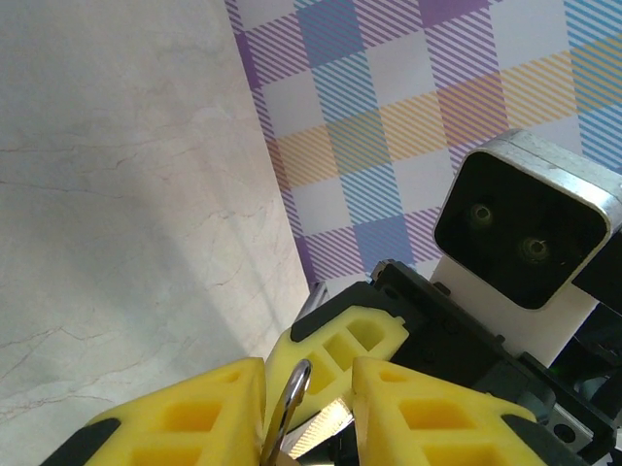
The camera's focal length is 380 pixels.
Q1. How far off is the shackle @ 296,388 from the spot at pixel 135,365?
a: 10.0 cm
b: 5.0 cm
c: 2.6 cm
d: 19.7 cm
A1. d

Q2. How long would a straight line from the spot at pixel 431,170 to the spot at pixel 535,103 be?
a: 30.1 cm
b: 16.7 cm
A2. b

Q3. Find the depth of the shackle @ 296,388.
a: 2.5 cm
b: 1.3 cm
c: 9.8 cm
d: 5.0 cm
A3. c

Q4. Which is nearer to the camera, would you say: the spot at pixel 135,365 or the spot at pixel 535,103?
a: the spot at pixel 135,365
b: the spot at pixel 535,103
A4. a

